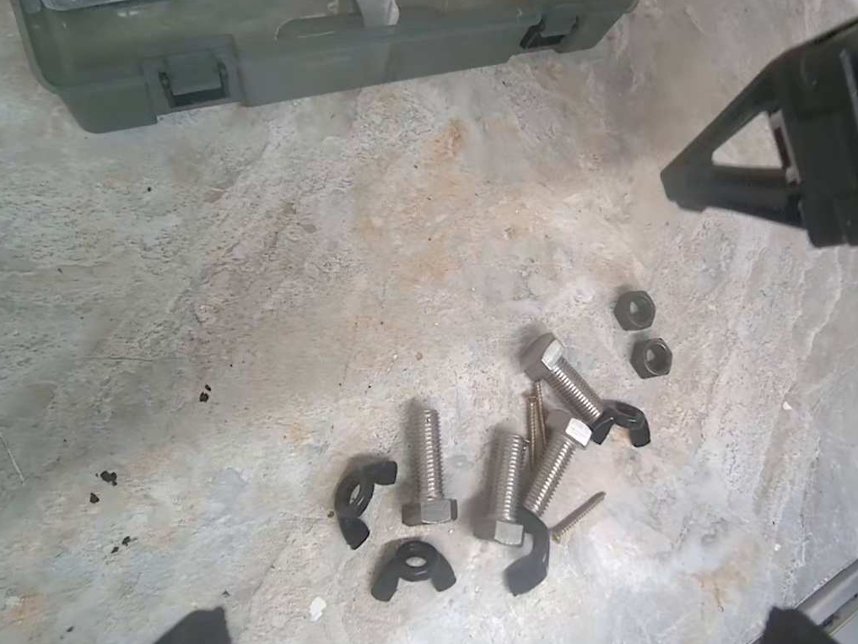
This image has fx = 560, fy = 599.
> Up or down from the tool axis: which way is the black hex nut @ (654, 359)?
Shift down.
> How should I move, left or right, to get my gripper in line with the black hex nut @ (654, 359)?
It's right for the black hex nut @ (654, 359).
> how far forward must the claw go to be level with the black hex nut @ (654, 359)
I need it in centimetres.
About 23.3 cm along the axis.
